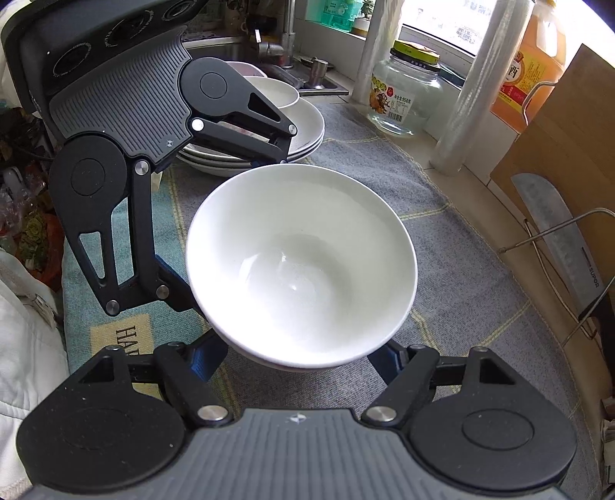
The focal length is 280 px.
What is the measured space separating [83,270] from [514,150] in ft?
1.34

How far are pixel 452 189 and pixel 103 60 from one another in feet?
1.31

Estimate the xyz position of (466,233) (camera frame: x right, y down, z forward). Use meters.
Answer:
(0.196, -0.034, 0.290)

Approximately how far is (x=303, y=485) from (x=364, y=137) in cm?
41.4

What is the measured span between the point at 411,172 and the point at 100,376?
36.9cm

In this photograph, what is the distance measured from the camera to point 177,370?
7.5 centimetres

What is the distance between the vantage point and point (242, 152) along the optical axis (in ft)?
0.52

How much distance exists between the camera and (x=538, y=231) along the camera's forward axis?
24.1 cm

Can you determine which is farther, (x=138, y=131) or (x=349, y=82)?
(x=349, y=82)

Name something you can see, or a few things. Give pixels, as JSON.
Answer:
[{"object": "film roll", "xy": [469, 96]}, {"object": "glass jar", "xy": [407, 96]}, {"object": "oil bottle", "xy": [530, 69]}]

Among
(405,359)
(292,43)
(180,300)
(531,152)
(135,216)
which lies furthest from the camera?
(292,43)

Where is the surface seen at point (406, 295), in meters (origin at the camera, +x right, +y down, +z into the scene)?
(0.047, 0.014, 0.117)

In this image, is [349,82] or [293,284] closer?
[293,284]

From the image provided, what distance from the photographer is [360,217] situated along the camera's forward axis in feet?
0.48

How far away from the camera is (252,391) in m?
0.17

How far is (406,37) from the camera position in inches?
18.88

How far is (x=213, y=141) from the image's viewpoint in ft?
0.47

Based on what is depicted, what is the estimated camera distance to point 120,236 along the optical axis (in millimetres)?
225
